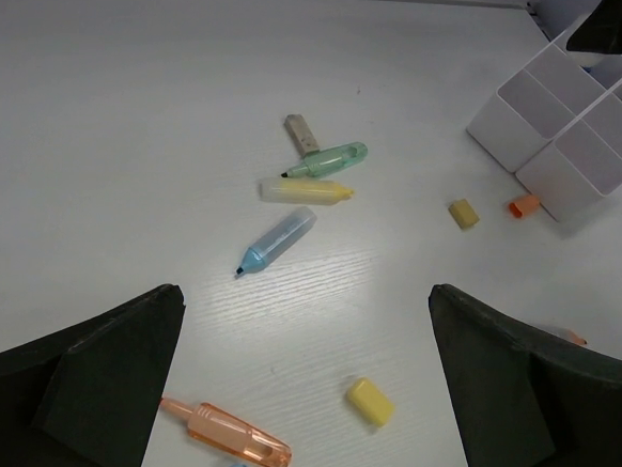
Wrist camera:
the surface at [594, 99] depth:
52 centimetres
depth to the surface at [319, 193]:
45 centimetres
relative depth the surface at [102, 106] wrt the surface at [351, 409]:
8 centimetres
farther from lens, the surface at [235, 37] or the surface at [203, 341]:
the surface at [235, 37]
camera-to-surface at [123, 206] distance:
39 centimetres
